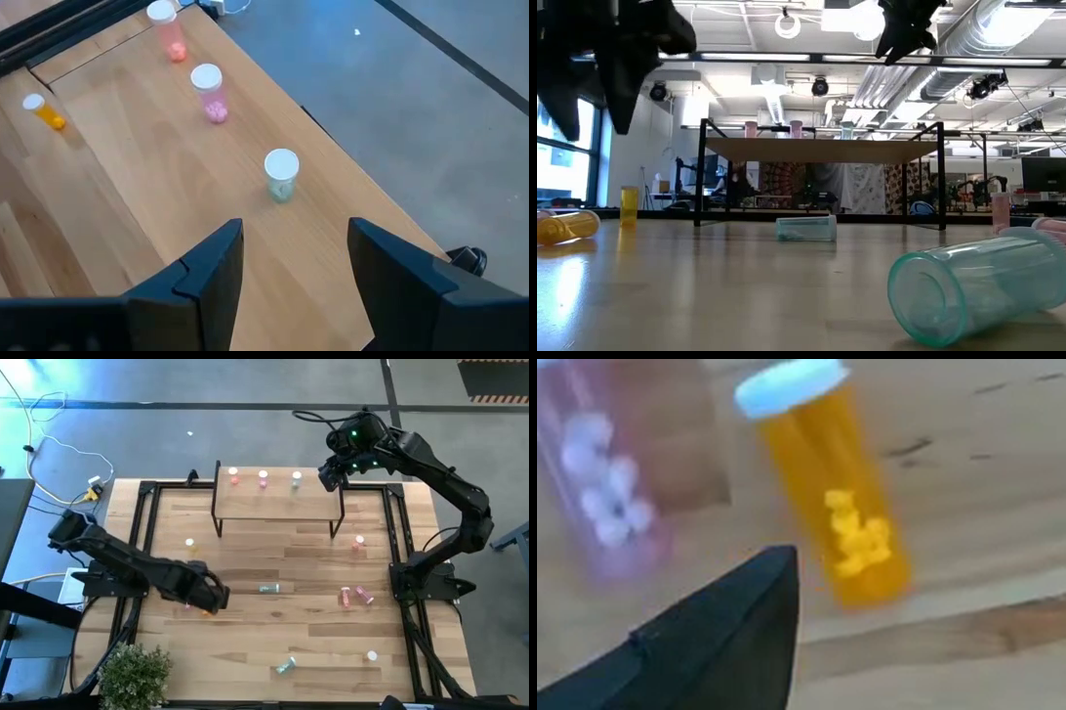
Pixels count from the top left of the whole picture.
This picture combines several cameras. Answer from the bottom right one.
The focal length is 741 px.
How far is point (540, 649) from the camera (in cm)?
21.4
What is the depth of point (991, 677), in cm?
22.9
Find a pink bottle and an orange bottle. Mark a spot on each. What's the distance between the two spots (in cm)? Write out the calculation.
Pink bottle: pixel (583, 460), depth: about 19.1 cm
Orange bottle: pixel (830, 478), depth: about 19.6 cm
Difference in the image plane: about 6.3 cm
Depth difference = 19.6 - 19.1 = 0.5 cm
Distance = sqrt(difference in the image plane^2 + depth difference^2) = sqrt(6.3^2 + 0.5^2) = 6.3 cm
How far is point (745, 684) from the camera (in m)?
0.08
